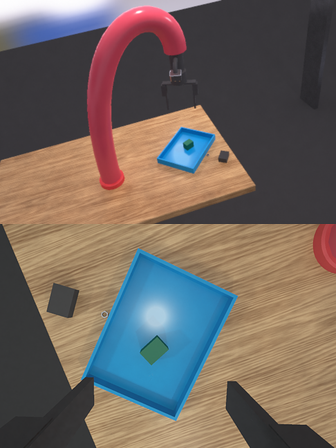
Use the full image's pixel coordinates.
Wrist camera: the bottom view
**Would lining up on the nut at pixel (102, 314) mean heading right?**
no

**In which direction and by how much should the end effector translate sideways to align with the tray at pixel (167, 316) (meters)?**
right 0.011m

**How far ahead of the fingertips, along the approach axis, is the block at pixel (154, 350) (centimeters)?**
approximately 16.4cm

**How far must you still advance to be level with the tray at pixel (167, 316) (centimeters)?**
approximately 19.2cm

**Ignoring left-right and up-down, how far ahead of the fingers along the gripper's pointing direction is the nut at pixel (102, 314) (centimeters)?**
approximately 18.9cm

